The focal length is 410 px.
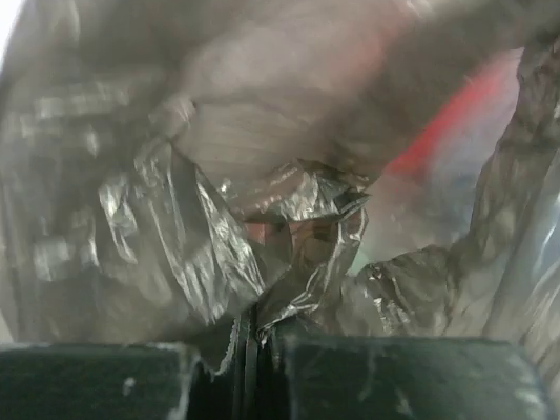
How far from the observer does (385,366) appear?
0.107 feet

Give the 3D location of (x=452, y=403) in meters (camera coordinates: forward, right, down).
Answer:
(0.031, 0.013, 0.014)

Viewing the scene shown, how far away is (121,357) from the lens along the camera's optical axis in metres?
0.032

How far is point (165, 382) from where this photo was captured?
0.102 feet

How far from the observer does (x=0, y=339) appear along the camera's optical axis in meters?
0.561

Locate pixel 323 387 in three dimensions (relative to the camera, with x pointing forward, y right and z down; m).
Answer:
(0.031, 0.003, 0.014)

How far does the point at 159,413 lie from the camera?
0.029 meters

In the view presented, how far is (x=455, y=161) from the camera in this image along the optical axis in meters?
0.713

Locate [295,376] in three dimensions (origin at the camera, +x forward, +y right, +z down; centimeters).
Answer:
(3.3, 0.1, 1.3)

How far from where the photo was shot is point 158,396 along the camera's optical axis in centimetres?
3.0

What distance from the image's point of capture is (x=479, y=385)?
0.032 meters

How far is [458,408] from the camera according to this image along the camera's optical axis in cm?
3.1

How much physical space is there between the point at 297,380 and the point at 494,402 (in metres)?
0.015
